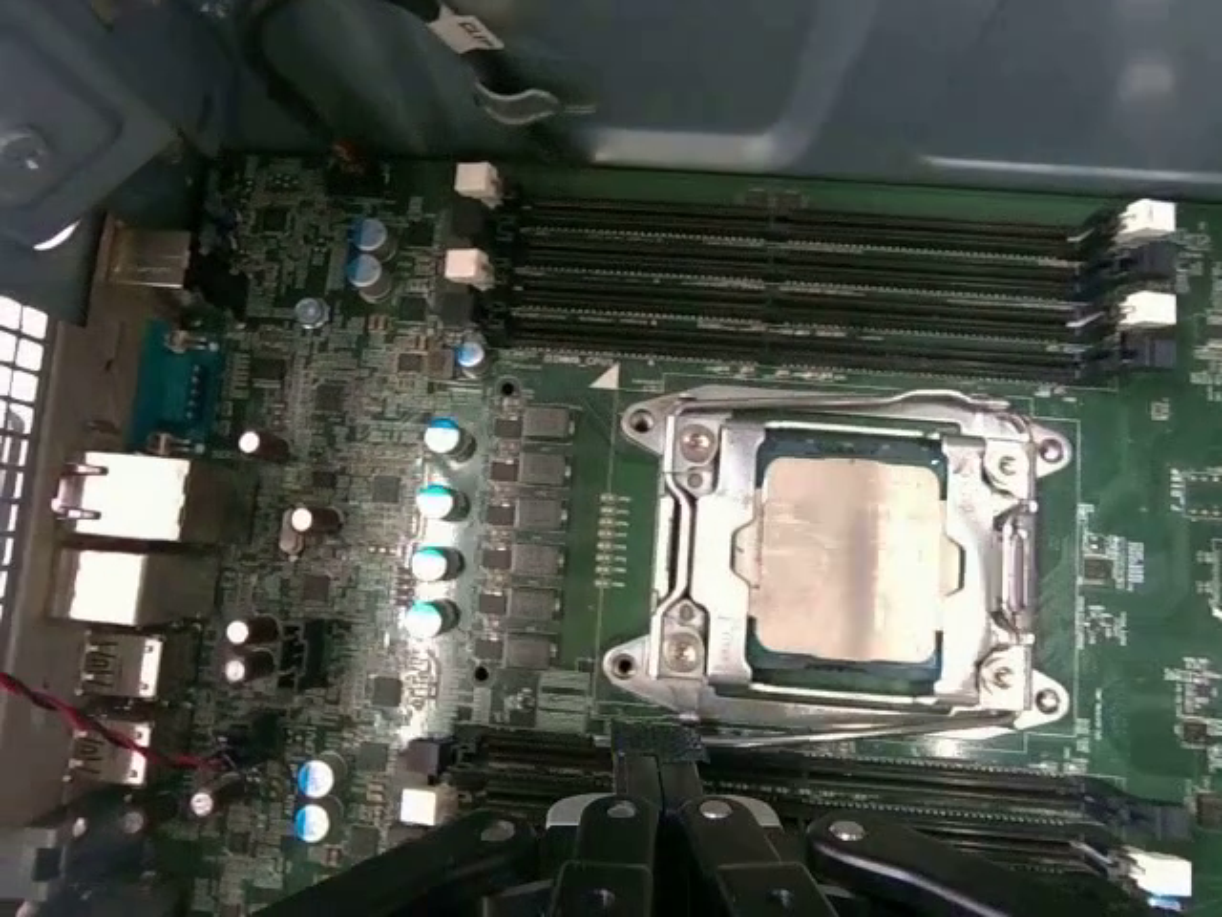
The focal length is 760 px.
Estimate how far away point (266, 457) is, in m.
0.18
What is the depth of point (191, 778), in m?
0.17
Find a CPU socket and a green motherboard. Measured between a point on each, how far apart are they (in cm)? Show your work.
CPU socket: pixel (846, 545), depth ≈ 16.7 cm
Green motherboard: pixel (554, 543), depth ≈ 17.4 cm
Gap across the image ≈ 6.5 cm
Depth gap = 17.4 − 16.7 = 0.7 cm
Straight-line distance = √(gap across the image² + depth gap²) = √(6.5² + 0.7²) = 6.5 cm
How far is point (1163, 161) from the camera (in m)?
0.17
